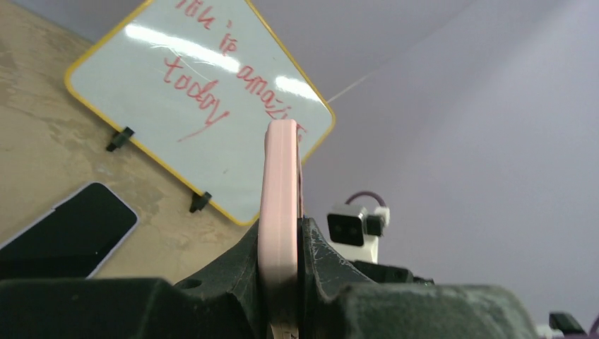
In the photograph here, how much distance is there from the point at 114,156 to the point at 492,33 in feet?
2.880

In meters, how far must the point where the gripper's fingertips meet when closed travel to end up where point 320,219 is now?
0.763

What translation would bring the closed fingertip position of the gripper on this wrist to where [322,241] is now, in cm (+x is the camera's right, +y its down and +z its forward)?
(1.4, 0.0, -4.1)

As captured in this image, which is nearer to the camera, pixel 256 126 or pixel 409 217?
pixel 256 126

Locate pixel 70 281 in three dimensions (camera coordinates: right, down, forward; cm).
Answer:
(-2.6, 1.2, 3.4)

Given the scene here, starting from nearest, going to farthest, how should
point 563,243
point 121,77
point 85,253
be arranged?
point 85,253, point 121,77, point 563,243

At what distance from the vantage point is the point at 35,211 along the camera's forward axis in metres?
0.305

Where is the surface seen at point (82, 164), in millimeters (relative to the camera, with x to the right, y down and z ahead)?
(-274, -9, 373)

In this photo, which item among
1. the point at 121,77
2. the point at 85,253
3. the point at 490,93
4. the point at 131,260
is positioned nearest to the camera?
the point at 85,253

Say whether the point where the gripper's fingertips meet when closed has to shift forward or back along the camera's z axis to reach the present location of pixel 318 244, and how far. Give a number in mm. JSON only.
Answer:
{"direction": "back", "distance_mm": 44}

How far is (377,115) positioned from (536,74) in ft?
1.238

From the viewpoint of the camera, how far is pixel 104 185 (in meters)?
0.384

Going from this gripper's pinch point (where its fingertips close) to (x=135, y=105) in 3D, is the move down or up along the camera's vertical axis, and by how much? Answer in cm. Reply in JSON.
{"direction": "up", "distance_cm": 11.8}

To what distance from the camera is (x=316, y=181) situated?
92.9 cm

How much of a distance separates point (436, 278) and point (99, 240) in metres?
0.694

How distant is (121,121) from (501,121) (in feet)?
2.569

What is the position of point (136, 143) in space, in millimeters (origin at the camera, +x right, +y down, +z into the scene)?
(-239, -42, 431)

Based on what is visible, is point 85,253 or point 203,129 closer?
point 85,253

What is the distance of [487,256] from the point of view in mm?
683

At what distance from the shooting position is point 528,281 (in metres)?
0.639

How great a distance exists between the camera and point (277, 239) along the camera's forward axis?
9.3cm

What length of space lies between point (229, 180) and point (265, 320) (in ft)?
1.398

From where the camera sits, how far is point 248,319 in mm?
72

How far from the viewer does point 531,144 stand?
2.225 ft

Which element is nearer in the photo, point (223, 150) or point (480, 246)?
point (223, 150)

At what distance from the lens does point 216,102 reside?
1.565 ft

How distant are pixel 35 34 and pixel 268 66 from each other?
321 mm
